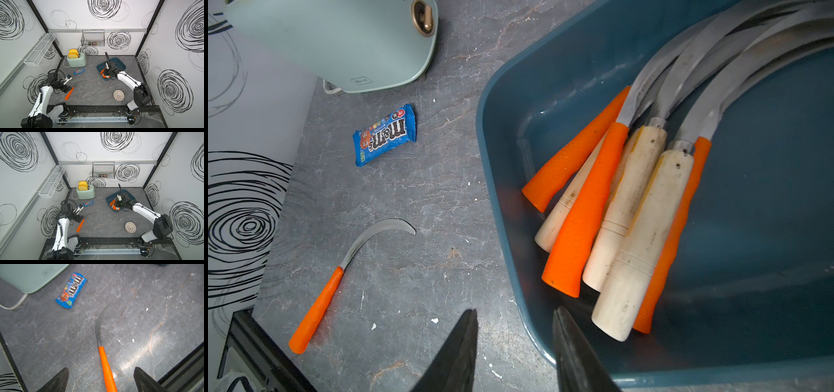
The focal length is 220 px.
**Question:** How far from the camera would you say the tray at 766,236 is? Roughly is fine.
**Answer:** It's roughly 17 cm from the lens.

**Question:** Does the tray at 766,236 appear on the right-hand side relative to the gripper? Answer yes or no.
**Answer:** yes

